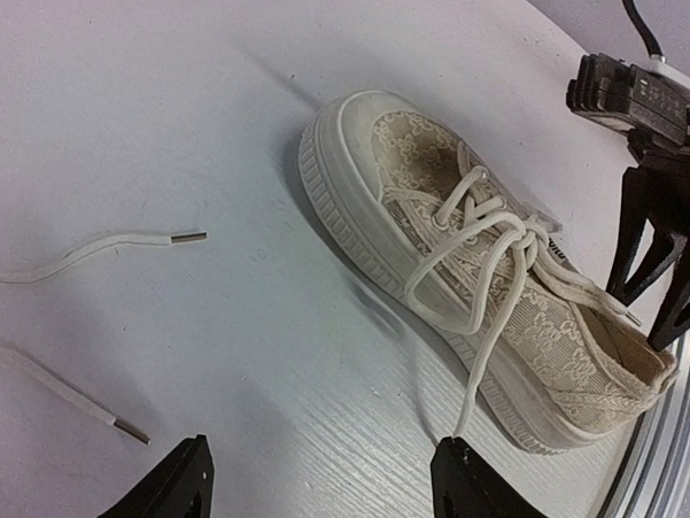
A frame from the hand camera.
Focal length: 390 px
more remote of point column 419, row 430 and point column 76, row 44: point column 76, row 44
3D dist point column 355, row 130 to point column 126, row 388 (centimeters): 16.6
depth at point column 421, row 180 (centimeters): 20.8
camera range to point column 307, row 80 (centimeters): 26.2
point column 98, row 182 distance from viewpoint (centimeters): 19.0
